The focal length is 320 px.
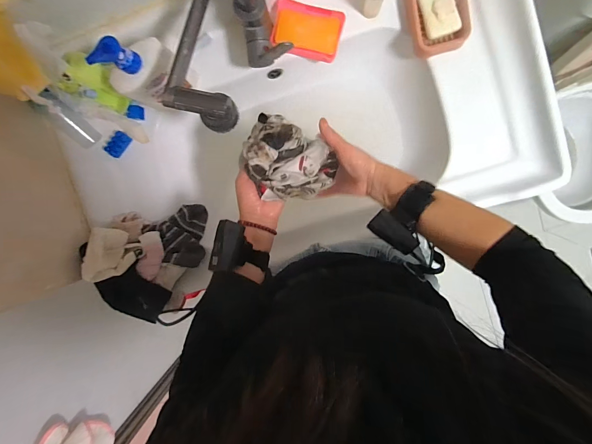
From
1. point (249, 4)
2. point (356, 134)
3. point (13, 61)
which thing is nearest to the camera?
point (13, 61)

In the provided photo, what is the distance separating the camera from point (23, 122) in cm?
52.8

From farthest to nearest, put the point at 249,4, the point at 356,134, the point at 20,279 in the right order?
the point at 356,134, the point at 20,279, the point at 249,4

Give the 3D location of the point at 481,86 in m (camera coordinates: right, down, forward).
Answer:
(0.317, -0.231, 0.550)

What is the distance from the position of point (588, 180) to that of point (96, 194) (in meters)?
1.47

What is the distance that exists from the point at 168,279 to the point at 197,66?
0.39 meters

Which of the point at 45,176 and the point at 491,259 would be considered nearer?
the point at 491,259

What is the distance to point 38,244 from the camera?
54.4 centimetres

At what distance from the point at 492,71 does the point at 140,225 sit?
2.218ft

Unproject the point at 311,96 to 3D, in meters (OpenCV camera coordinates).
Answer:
(0.031, -0.258, 0.663)

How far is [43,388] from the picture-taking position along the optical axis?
68.6cm

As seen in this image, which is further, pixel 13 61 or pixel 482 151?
pixel 482 151

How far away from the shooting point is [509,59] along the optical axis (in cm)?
52.3

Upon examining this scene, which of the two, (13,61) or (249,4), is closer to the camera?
(13,61)

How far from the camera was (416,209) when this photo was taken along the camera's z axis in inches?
16.99

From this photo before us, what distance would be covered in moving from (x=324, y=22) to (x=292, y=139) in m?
0.25

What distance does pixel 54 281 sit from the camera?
0.57m

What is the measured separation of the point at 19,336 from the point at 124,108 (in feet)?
1.66

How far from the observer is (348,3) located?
55.3cm

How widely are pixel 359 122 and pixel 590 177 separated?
0.96m

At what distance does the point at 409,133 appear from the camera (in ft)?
2.13

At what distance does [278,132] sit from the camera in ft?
1.44

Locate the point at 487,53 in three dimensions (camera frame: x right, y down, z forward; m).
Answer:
(0.319, -0.281, 0.537)
